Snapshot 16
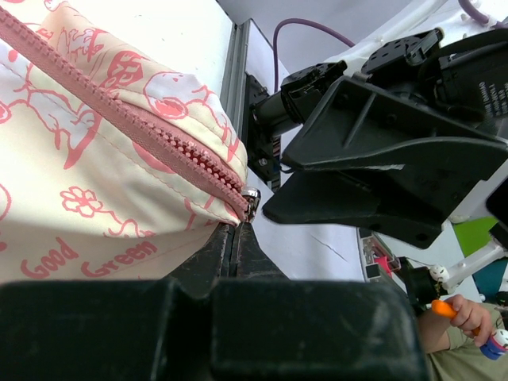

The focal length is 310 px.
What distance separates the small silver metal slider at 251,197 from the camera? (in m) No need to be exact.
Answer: From where the picture was taken, the small silver metal slider at 251,197 is about 0.15 metres away.
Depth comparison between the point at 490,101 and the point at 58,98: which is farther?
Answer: Comparing the point at 58,98 and the point at 490,101, the more distant object is the point at 490,101.
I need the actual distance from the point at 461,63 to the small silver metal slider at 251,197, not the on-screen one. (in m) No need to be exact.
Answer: As the crow flies, the point at 461,63 to the small silver metal slider at 251,197 is 0.20 metres.
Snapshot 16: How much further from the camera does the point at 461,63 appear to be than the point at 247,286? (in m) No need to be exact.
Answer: The difference in camera distance, the point at 461,63 minus the point at 247,286, is 0.19 metres.
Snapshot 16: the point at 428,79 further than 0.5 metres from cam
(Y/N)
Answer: N
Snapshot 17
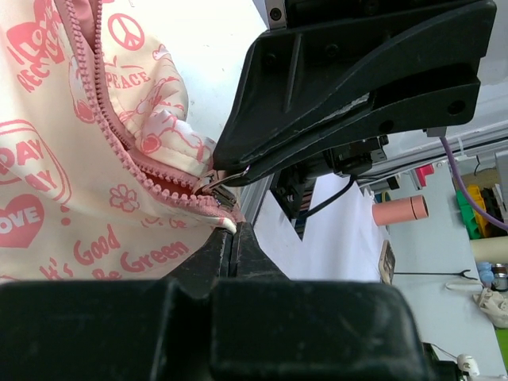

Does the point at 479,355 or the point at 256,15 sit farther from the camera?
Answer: Out of the point at 479,355 and the point at 256,15, the one further from the camera is the point at 479,355.
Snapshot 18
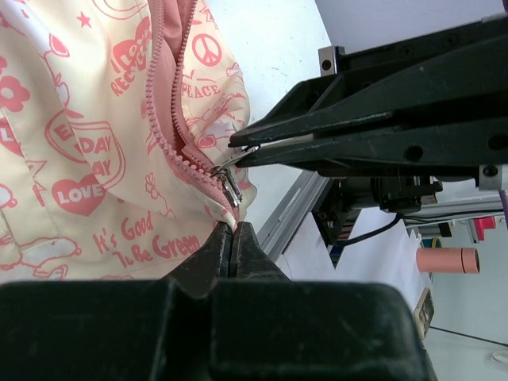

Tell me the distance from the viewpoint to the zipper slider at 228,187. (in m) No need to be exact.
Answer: The distance from the camera to the zipper slider at 228,187 is 0.14 metres.
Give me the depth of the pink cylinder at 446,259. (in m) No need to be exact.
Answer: The photo places the pink cylinder at 446,259 at a depth of 0.78 metres.
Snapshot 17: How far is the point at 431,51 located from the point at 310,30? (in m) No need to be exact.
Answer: The distance separating the point at 431,51 and the point at 310,30 is roughly 0.05 metres.
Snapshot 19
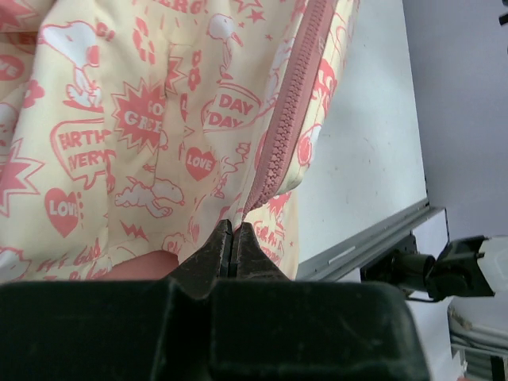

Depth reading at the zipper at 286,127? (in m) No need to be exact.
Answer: The photo places the zipper at 286,127 at a depth of 0.15 metres.
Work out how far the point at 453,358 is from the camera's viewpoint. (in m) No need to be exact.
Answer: The distance between the lens and the point at 453,358 is 0.74 metres.
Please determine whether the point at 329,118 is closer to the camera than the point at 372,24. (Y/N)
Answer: Y
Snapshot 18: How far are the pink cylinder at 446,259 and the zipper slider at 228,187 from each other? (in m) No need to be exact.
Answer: Measured point to point, the pink cylinder at 446,259 and the zipper slider at 228,187 are 0.84 metres apart.
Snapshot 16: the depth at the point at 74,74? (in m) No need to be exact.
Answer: Measured from the camera, the point at 74,74 is 0.14 metres away.
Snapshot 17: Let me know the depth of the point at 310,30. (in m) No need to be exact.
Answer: From where the picture was taken, the point at 310,30 is about 0.14 metres away.
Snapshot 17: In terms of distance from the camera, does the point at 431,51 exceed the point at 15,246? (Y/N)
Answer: N
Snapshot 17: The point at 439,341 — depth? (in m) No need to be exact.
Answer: Judging by eye, the point at 439,341 is 1.88 metres from the camera.
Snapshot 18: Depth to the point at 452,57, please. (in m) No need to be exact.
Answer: The depth at the point at 452,57 is 0.13 metres.
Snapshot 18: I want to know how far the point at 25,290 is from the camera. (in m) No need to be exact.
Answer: From where the picture was taken, the point at 25,290 is about 0.03 metres away.
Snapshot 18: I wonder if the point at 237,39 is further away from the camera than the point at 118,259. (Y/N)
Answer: Y
